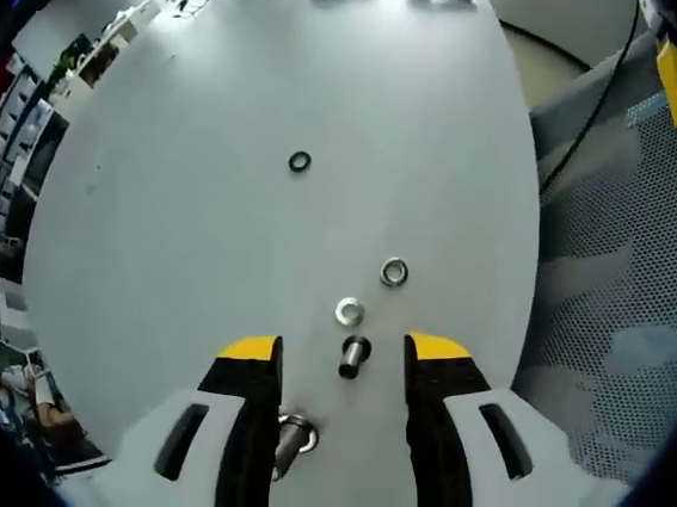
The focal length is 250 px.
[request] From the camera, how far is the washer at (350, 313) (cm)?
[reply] The depth is 16.6 centimetres.
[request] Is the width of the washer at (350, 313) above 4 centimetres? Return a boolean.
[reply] false
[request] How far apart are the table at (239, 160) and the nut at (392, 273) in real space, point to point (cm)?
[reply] That's roughly 16.6 centimetres.
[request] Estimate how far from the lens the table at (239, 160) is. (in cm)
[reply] Its depth is about 21.6 centimetres.
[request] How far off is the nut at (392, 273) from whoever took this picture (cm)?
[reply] Approximately 17.0 centimetres.
